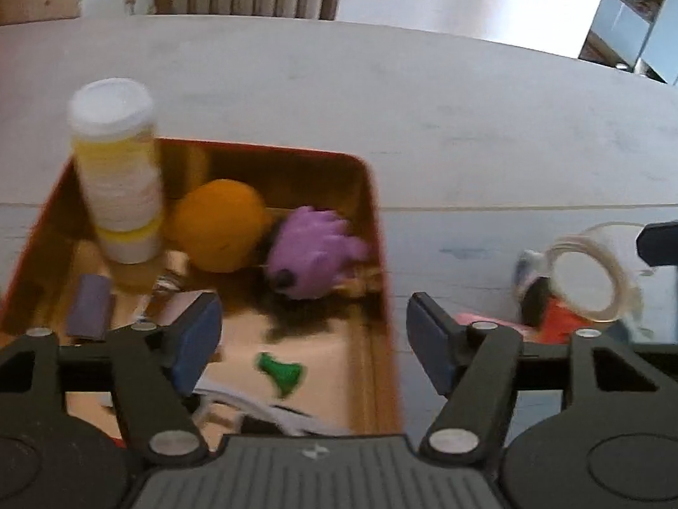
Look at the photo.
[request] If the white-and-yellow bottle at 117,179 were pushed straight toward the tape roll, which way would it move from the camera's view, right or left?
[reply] right
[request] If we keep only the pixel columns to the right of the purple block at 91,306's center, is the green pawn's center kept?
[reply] yes
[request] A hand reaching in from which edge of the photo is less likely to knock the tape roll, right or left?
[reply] left
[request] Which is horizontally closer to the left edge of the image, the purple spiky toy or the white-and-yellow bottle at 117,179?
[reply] the white-and-yellow bottle
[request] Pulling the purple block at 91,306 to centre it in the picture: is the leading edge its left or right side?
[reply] right
